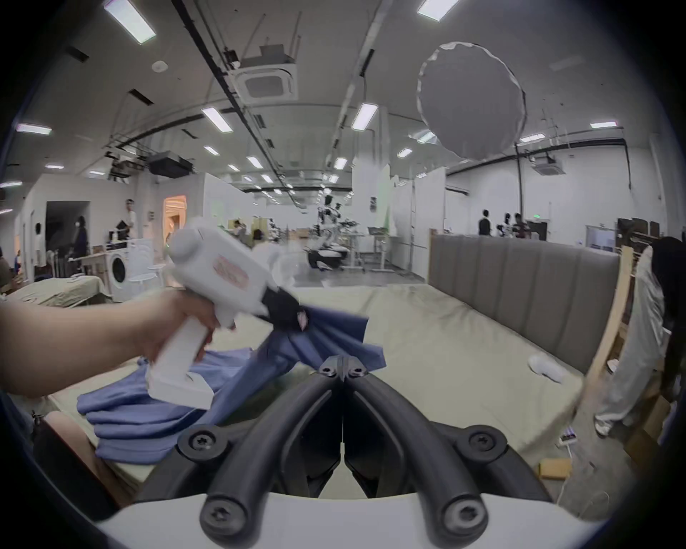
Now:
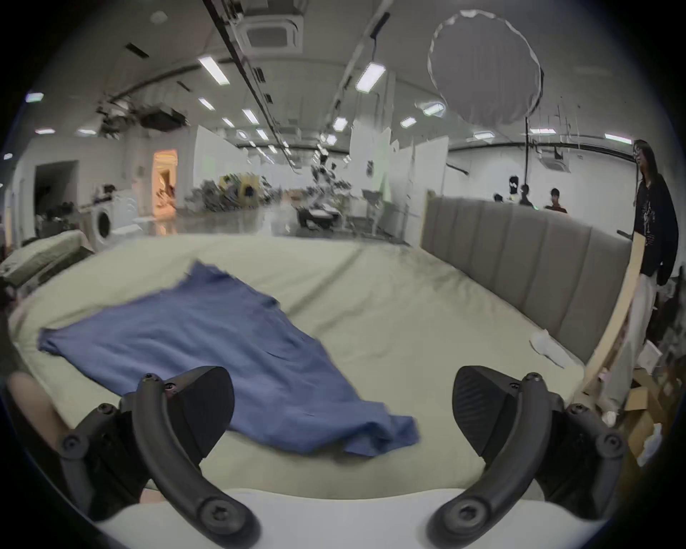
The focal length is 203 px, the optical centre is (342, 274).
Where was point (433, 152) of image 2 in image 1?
[432, 183]
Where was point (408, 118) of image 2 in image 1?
[404, 149]
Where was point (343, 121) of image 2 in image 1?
[343, 160]
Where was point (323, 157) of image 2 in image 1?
[327, 197]
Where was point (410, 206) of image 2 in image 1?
[415, 236]
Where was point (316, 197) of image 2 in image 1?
[324, 238]
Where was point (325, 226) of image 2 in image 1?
[335, 265]
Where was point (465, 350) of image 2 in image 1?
[468, 381]
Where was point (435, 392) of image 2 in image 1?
[442, 419]
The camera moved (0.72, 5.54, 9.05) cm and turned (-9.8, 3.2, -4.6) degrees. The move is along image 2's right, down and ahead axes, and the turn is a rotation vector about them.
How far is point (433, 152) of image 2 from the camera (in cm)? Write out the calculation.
Match in image 1: (432, 183)
Lens distortion: too large to triangulate
Depth: about 247.8 cm
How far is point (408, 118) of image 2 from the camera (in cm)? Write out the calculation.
Match in image 1: (404, 149)
Lens distortion: too large to triangulate
Depth: about 682.9 cm
